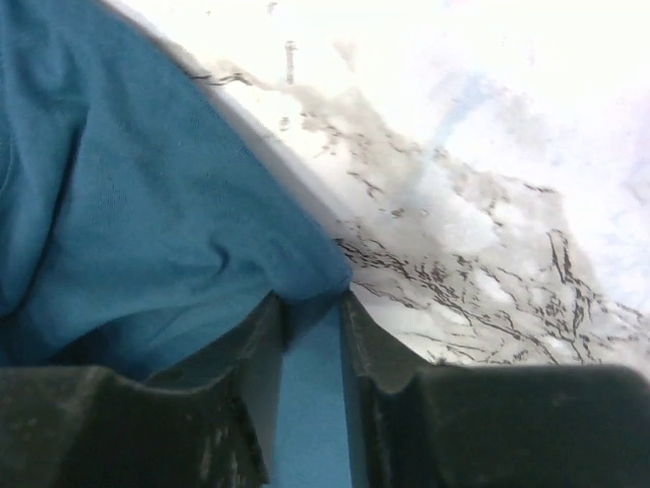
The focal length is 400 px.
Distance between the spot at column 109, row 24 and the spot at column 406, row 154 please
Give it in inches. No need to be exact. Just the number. 4
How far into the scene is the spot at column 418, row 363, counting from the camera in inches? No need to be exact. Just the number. 3
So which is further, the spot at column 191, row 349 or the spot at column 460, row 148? spot at column 191, row 349
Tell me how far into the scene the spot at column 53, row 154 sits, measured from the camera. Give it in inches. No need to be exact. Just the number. 5
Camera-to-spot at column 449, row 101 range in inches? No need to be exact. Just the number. 4
